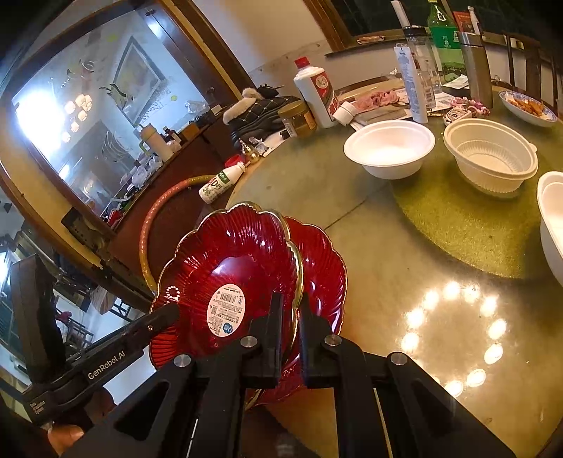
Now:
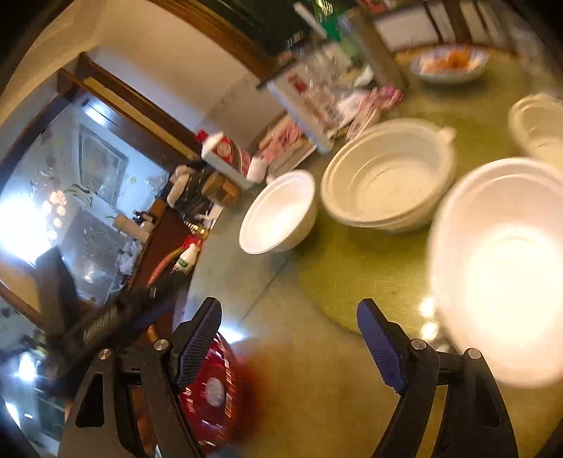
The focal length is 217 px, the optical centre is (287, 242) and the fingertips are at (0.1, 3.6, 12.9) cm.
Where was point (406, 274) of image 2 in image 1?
[498, 226]
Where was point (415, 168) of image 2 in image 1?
[501, 160]
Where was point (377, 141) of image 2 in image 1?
[483, 129]
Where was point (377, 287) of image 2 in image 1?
[477, 229]
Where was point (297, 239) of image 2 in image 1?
[403, 173]
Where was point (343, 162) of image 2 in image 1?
[457, 130]
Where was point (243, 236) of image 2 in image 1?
[350, 151]
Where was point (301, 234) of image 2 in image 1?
[408, 170]
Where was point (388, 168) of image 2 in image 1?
[482, 153]
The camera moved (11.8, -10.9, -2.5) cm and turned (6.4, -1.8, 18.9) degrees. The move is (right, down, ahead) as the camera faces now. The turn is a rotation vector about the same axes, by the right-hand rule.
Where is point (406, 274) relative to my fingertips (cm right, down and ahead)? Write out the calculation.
In image 1: (498, 226)
Lens distortion: too large to triangulate
Estimated depth ≈ 18.0 cm
Right of the camera ≈ 11.2 cm
Down from the camera ≈ 3.0 cm
Offset = (right, down, depth) - fingertips = (11.2, 3.0, 18.0) - (0.1, 3.6, 12.9) = (11.1, -0.6, 5.1) cm
Would closing now pinch that exact spot? no
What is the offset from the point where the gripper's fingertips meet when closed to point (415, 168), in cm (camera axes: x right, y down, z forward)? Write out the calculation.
In image 1: (501, 160)
Lens distortion: too large to triangulate
Estimated depth ≈ 21.2 cm
Right of the camera ≈ 15.0 cm
Down from the camera ≈ -8.7 cm
Offset = (right, down, depth) - fingertips = (15.0, -8.7, 21.2) - (0.1, 3.6, 12.9) = (14.9, -12.3, 8.3) cm
Would closing now pinch that exact spot? no
